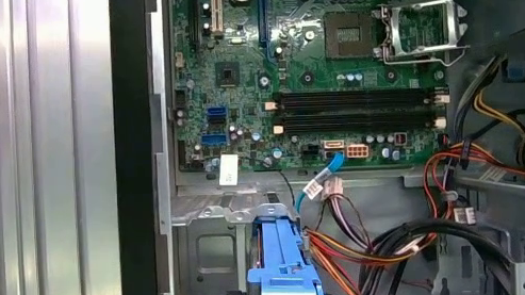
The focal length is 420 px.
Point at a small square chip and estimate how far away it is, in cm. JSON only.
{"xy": [346, 30], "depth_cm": 37.9}
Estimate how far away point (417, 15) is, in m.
0.38
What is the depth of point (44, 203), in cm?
39.6
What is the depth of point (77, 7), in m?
0.39
